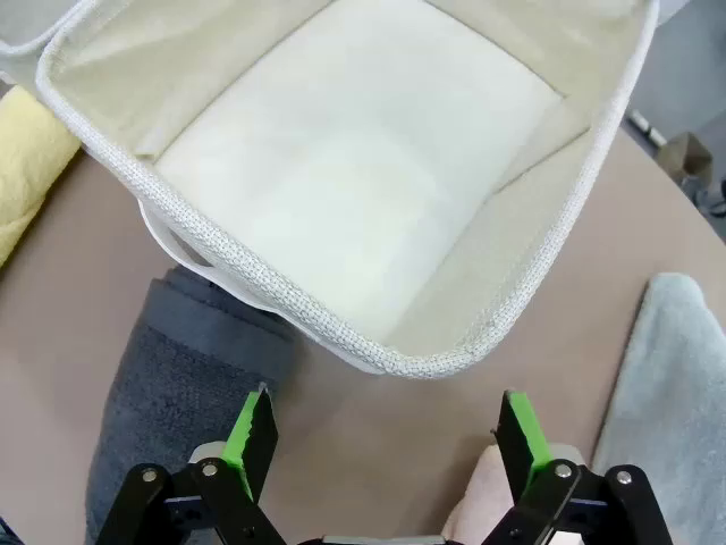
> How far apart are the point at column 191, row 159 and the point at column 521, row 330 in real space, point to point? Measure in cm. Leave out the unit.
25.1
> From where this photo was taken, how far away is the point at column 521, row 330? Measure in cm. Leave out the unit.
26.0
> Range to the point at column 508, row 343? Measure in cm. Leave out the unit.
25.8
